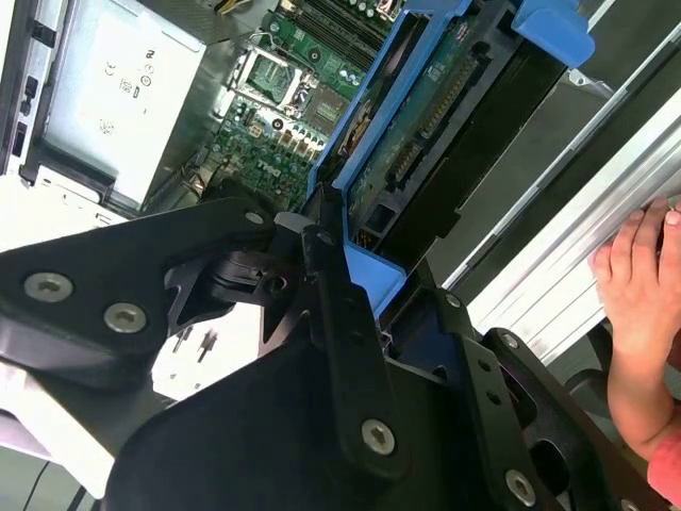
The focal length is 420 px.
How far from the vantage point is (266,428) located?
0.064 meters

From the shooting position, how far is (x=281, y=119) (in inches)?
16.57

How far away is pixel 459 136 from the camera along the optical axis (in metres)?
0.115

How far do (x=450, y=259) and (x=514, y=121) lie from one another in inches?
9.93

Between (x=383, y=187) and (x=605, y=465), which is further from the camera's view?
(x=383, y=187)

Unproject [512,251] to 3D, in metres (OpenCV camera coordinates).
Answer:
(0.129, -0.001, 0.312)

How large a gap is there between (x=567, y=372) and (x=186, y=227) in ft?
2.664

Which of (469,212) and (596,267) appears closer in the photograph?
(469,212)

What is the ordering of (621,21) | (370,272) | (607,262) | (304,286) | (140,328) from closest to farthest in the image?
1. (140,328)
2. (304,286)
3. (370,272)
4. (621,21)
5. (607,262)

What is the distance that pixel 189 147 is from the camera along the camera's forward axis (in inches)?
15.15

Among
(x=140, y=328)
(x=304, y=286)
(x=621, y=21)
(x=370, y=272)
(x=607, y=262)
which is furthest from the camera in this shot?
(x=607, y=262)

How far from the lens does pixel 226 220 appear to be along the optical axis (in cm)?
10.2

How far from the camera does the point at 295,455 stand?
6.3 centimetres

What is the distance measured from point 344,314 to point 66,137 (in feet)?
0.988

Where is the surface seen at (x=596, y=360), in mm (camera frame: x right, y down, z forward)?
(534, 221, 866)

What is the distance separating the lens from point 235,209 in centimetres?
10.8

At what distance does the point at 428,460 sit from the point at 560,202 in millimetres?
270

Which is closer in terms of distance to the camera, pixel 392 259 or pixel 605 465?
pixel 605 465

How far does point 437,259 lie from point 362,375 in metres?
0.325

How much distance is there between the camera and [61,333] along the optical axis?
6.0cm

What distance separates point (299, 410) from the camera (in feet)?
0.229

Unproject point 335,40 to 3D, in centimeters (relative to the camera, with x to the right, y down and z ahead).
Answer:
(-0.3, -19.3, 38.2)

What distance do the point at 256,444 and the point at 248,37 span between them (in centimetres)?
38.4
